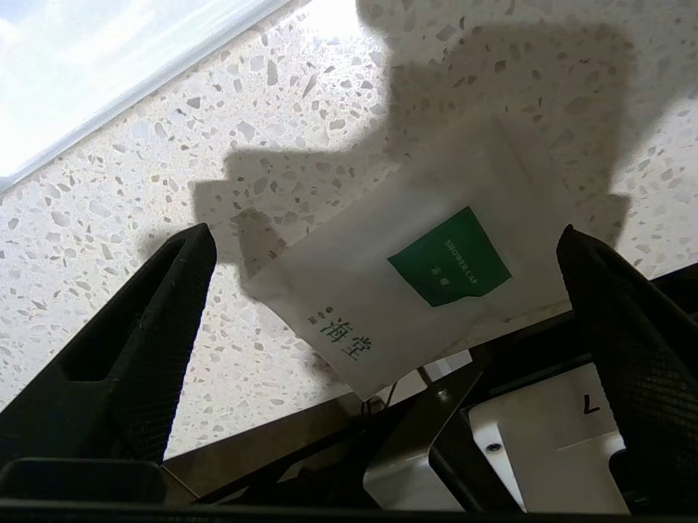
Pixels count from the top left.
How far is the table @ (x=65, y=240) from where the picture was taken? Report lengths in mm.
I'd say 162 millimeters.

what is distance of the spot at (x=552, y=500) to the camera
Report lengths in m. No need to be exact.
0.25 meters, roughly.

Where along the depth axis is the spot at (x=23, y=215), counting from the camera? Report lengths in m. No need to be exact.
0.16 meters.

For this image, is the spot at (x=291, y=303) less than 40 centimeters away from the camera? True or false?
True.

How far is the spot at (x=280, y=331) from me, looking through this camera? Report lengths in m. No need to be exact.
Approximately 0.18 meters.

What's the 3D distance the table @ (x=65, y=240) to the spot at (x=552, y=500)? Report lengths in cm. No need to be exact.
roughly 27 centimeters

